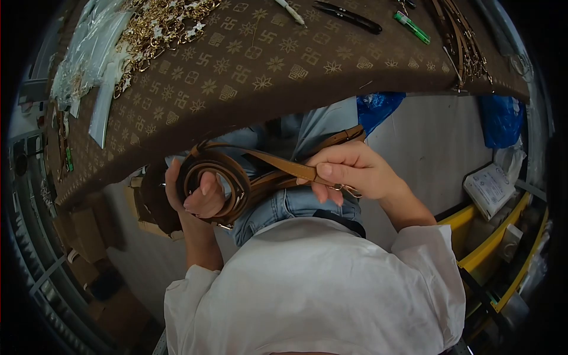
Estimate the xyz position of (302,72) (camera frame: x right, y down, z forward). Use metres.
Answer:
(0.024, -0.134, 0.202)

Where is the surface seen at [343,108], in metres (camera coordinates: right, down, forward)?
(0.137, -0.161, 0.378)

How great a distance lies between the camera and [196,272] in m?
0.243

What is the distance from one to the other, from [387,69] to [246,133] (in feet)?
1.803

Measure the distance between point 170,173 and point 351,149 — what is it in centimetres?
19.7

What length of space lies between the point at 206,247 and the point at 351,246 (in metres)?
0.225

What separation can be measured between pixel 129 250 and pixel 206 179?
5.424ft

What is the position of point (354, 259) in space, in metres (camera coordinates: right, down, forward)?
(0.081, 0.093, 0.182)

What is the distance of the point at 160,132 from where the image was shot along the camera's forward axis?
0.755 ft

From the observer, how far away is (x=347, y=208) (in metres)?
0.373

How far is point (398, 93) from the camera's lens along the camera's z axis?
67.2 centimetres

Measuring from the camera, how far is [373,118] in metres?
0.785

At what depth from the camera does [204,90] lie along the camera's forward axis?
21.0 cm

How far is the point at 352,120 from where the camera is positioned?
394 millimetres

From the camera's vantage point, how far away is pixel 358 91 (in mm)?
246

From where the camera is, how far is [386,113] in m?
0.739

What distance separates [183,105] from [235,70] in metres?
0.089

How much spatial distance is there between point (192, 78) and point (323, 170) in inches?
8.53
